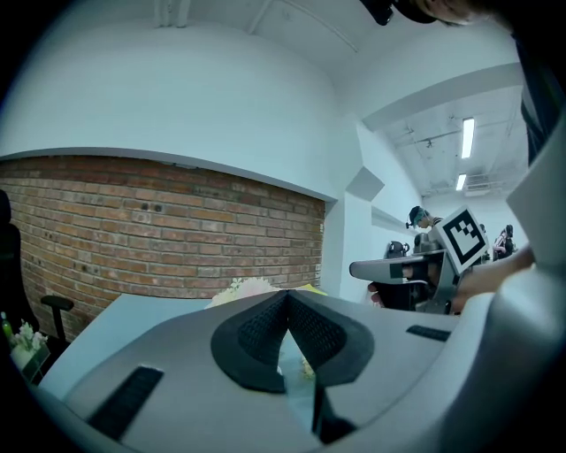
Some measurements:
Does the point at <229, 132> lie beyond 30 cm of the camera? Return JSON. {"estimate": true}
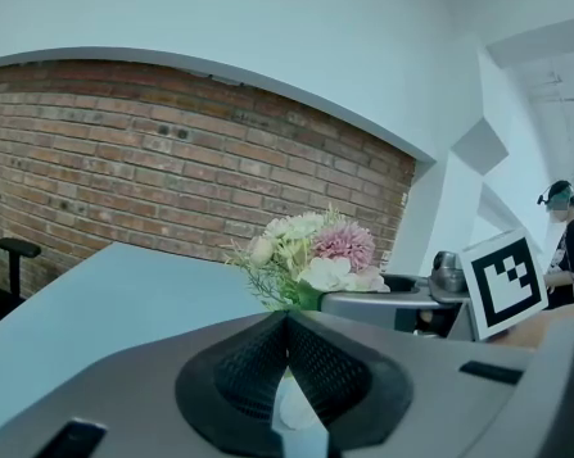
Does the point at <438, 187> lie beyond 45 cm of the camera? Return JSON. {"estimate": true}
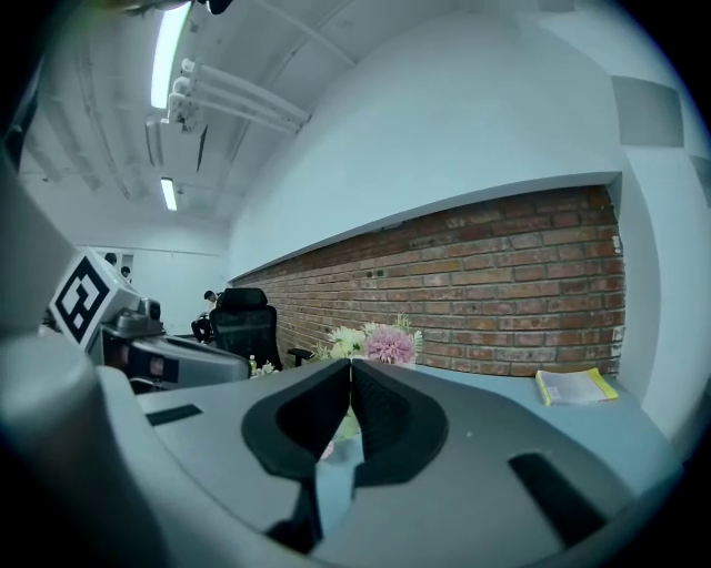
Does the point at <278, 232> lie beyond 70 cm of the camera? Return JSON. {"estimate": true}
